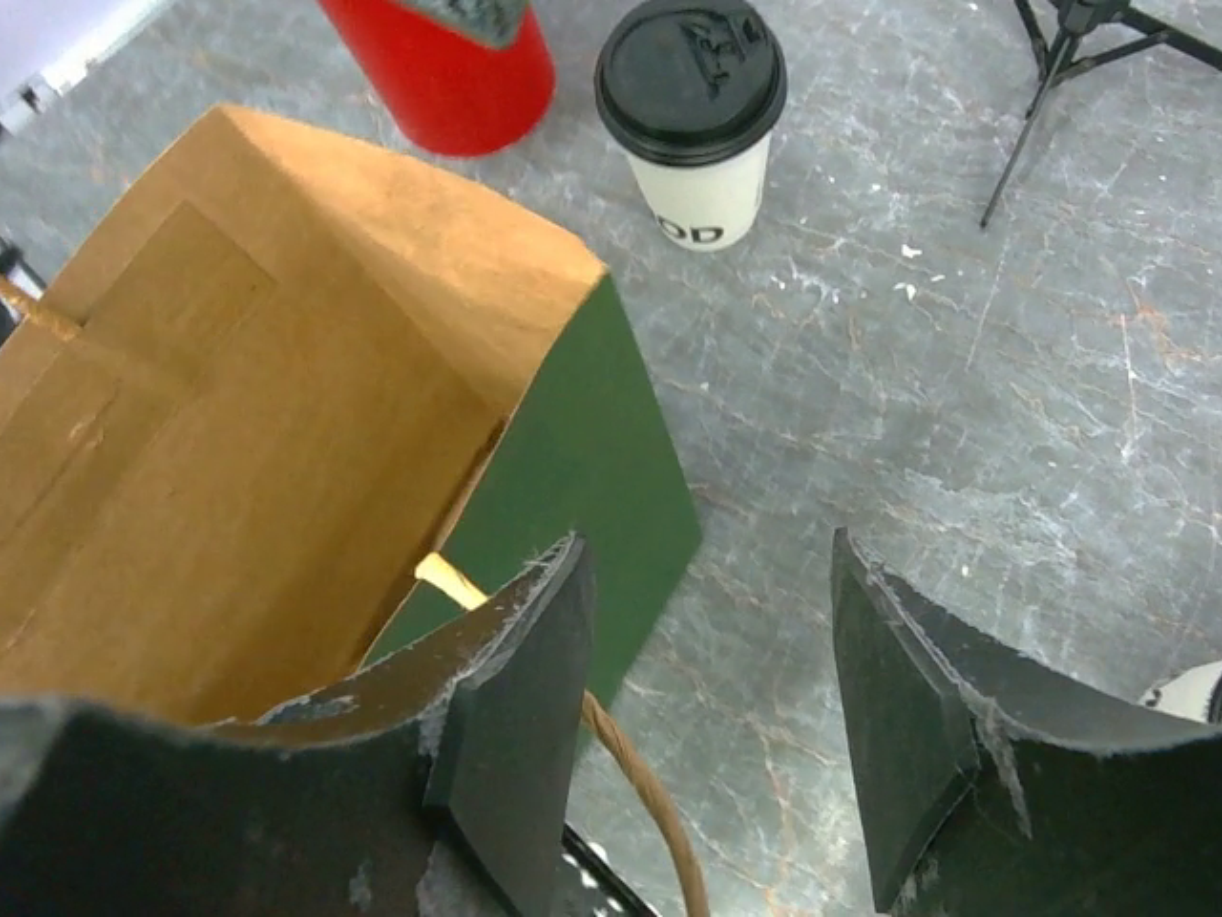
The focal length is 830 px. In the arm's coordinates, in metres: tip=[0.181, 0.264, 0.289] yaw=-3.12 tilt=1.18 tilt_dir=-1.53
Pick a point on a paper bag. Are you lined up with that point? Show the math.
Paper bag: at (220, 553)
Going straight down, the gripper lands at: (744, 654)
Error right in the image ≈ -0.157 m
Error up in the image ≈ 0.018 m
Image right, in the arm's axes = (cos(yaw), sin(yaw)) = (cos(-3.12), sin(-3.12)) = (-1.000, -0.022)
Image up, in the arm's axes = (-sin(yaw), cos(yaw)) = (0.022, -1.000)
Move = error right × image right + error up × image up = -0.157 × (-1.000, -0.022) + 0.018 × (0.022, -1.000) = (0.157, -0.015) m
New position = tip + move = (0.181, 0.264) + (0.157, -0.015) = (0.338, 0.249) m
Length of the move = √(0.157² + (-0.015)²) = 0.158 m
Lined up (within 0.02 m)? 0.158 ≥ 0.02, so no
